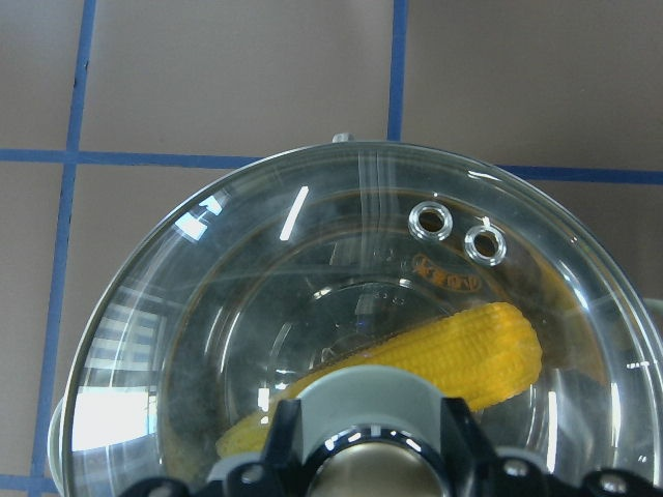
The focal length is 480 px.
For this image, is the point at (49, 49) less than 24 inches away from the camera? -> Yes.
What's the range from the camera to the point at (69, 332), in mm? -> ~348 millimeters.
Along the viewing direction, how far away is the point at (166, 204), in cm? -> ~36 centimeters.
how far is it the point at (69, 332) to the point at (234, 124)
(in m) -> ~0.19 meters.
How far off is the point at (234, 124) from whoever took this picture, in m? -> ~0.36 meters.
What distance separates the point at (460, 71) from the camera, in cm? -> ~36 centimeters.
